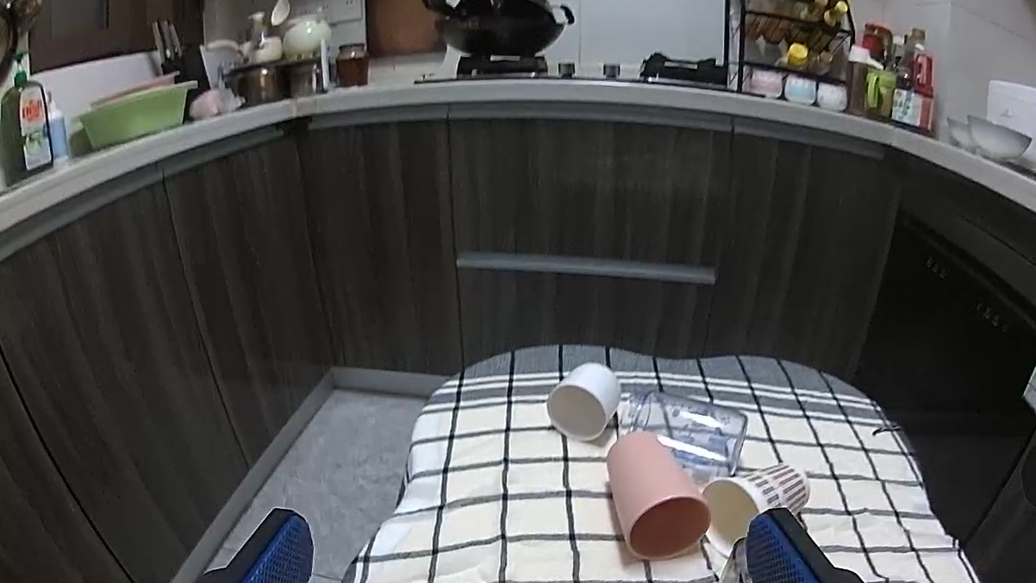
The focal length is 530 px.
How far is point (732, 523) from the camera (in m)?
0.416
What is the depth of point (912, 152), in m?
0.791
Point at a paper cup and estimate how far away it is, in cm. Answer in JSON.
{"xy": [739, 499], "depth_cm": 40.3}
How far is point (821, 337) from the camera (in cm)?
114.4
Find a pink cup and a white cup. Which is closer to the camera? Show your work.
Pink cup: pixel (662, 530), depth ≈ 43.3 cm
White cup: pixel (580, 405), depth ≈ 54.1 cm
Depths: 43.3 < 54.1
Closer to the camera: pink cup
